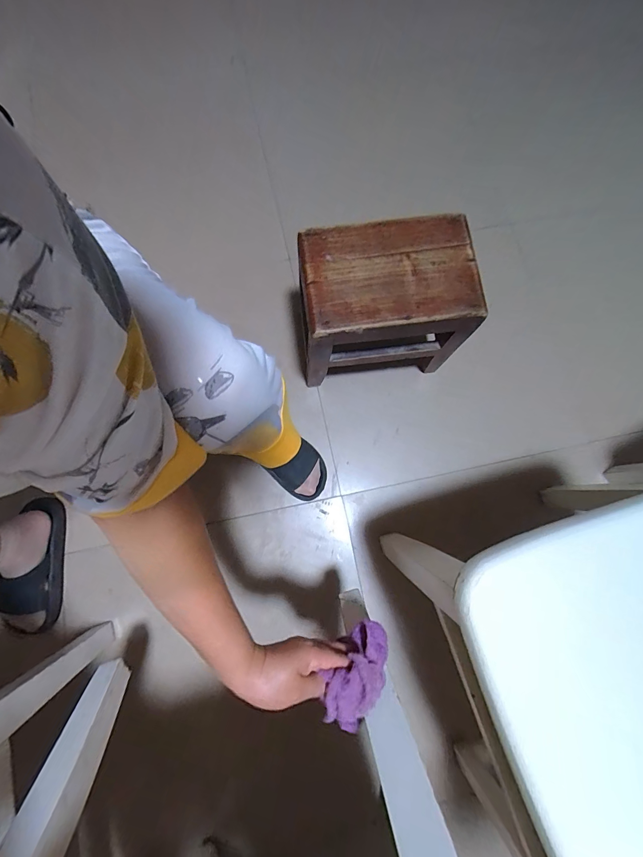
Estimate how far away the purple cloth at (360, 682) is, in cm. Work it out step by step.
Edge pixels: (378, 622), (339, 728)
Actual size ≈ 13.2 cm
Size in pixels = √((378 − 339)² + (728 − 622)²) = 113 px
Focal length ≈ 340 px
Depth = focal length × actual size ÷ size in pixels = 340 × 13.2 ÷ 113 = 39.7 cm
